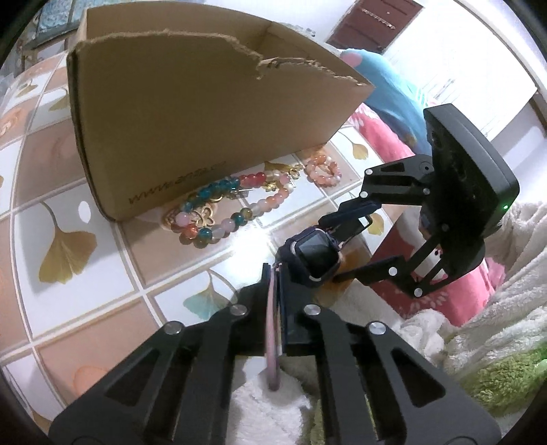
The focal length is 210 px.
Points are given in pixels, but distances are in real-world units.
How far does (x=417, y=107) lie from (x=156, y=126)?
2.236ft

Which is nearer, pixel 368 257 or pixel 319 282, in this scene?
pixel 319 282

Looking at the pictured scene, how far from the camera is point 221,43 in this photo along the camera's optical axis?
0.208 ft

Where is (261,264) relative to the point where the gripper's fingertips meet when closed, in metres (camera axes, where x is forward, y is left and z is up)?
(0.015, 0.009, 0.003)

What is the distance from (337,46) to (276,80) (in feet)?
10.073

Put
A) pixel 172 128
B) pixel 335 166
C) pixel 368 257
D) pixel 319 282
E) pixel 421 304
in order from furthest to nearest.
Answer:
pixel 421 304, pixel 335 166, pixel 368 257, pixel 319 282, pixel 172 128

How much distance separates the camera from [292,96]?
0.133m

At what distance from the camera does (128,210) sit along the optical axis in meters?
0.107

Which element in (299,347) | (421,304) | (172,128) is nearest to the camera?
(299,347)

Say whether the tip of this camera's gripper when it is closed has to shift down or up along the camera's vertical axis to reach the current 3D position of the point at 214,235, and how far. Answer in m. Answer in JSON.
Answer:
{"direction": "up", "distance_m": 0.024}

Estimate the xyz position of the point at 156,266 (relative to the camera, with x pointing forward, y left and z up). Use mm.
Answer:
(110, 71, -29)

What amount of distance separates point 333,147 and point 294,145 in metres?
0.102

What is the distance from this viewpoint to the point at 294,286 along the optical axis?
3.84 inches

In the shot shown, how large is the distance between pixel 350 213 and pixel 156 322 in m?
0.170

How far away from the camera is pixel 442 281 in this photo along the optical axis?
118 mm

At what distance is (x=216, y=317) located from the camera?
73mm

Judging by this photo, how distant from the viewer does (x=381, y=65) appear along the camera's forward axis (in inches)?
16.87

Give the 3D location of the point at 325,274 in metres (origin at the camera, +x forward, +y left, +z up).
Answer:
(0.147, -0.037, -0.040)

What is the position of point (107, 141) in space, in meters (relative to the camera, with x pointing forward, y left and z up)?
(0.062, 0.069, 0.032)

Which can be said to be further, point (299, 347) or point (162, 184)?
point (162, 184)

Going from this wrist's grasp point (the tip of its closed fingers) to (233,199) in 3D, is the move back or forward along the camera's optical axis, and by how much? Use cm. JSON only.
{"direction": "forward", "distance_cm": 3.2}

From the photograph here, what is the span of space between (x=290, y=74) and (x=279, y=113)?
0.130ft

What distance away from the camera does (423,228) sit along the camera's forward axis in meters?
0.165

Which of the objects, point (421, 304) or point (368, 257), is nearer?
point (368, 257)

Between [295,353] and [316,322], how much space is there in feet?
0.046

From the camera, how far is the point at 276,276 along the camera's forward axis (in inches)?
4.25

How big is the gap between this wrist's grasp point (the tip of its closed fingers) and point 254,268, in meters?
0.018
